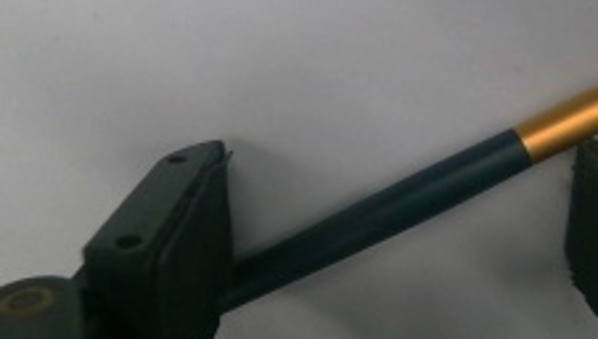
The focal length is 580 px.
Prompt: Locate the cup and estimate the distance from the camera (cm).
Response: I'd need a view that shows the cup, and this one doesn't.

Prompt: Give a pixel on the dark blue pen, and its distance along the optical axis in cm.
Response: (411, 189), 9.9 cm

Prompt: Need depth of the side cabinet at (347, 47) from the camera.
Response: The camera can't see the side cabinet from here.

